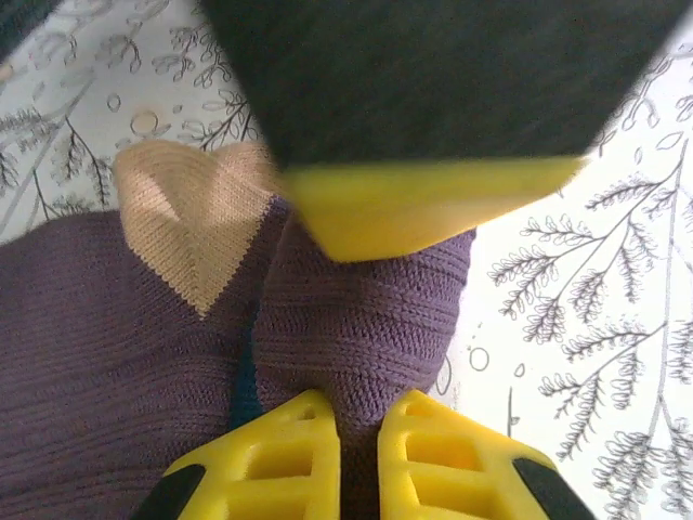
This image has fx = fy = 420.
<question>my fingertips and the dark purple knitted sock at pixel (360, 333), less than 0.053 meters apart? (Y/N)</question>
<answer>Y</answer>
